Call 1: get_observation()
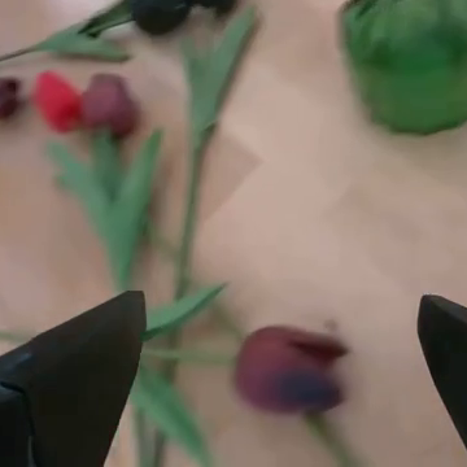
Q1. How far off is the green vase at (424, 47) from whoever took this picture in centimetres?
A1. ~15.9cm

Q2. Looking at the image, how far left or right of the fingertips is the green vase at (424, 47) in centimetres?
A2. right by 5.8cm

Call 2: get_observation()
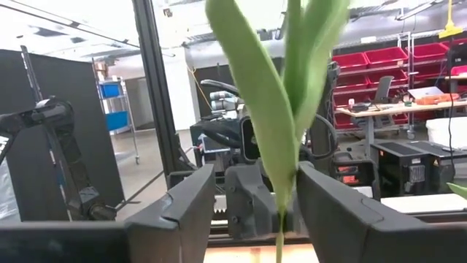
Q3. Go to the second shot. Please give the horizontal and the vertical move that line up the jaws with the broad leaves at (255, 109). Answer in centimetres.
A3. left by 0.3cm / up by 3.4cm

